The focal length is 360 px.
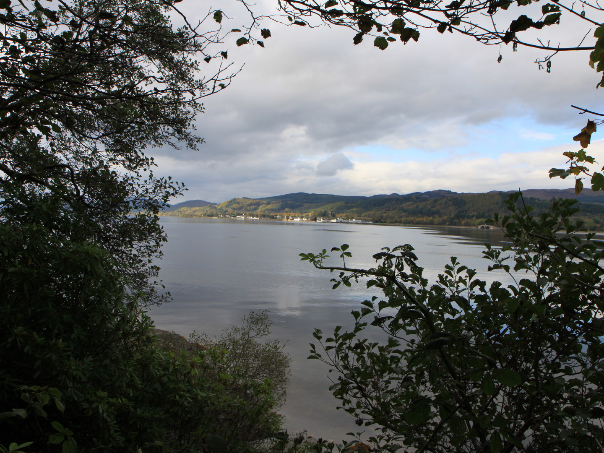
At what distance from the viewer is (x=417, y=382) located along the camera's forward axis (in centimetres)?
205

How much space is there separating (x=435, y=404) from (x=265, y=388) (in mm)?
2970

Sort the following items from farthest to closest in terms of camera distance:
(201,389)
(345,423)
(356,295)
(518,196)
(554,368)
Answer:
(356,295), (345,423), (201,389), (518,196), (554,368)

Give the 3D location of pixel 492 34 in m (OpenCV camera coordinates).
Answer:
(1.05, -1.06, 1.95)

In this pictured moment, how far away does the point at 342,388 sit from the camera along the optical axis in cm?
227

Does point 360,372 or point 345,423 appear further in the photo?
point 345,423

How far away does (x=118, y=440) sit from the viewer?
232 centimetres

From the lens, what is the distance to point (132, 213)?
621cm

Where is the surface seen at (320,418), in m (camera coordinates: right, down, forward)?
(0.37, 3.69, 6.94)

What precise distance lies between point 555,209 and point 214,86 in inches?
121

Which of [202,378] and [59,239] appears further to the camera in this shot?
[202,378]

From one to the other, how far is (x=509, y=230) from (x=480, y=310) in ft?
1.77

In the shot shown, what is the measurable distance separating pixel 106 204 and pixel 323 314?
11.8 meters

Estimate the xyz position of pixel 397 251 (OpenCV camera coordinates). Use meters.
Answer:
(0.48, 0.12, 1.80)

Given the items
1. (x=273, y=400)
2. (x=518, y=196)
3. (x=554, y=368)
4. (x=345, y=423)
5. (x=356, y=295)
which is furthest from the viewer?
(x=356, y=295)

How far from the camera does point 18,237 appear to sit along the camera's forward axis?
2347mm

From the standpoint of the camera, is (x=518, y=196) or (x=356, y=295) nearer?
(x=518, y=196)

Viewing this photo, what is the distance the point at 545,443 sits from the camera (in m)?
1.75

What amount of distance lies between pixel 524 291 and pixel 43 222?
3.49 m

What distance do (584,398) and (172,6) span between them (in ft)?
12.6

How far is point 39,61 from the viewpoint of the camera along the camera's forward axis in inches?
144

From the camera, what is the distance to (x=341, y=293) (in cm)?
2129

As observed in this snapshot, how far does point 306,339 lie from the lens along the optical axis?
40.2ft
